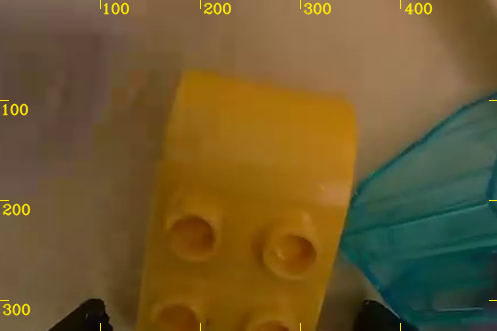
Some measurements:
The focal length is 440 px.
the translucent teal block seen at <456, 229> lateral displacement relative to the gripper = 4.1 cm to the right
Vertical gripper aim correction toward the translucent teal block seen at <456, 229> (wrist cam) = Up
